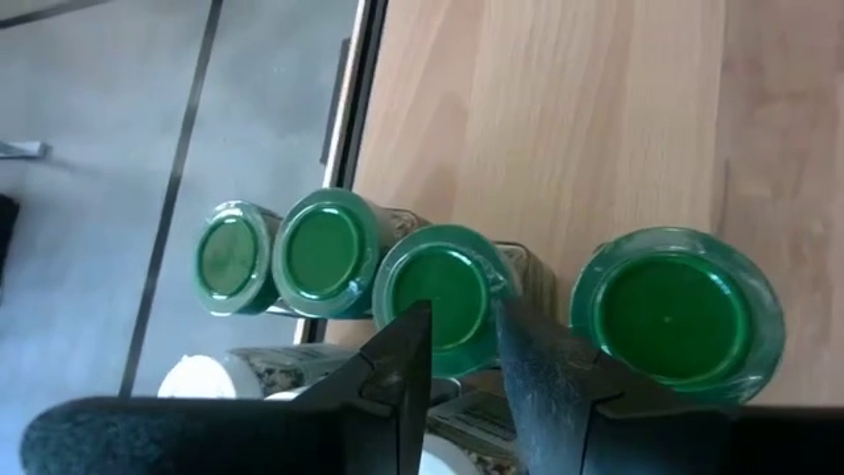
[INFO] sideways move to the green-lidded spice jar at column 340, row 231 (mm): left by 38
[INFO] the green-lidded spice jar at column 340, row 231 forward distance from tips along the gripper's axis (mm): 36
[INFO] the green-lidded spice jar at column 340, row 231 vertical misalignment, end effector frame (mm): up by 10
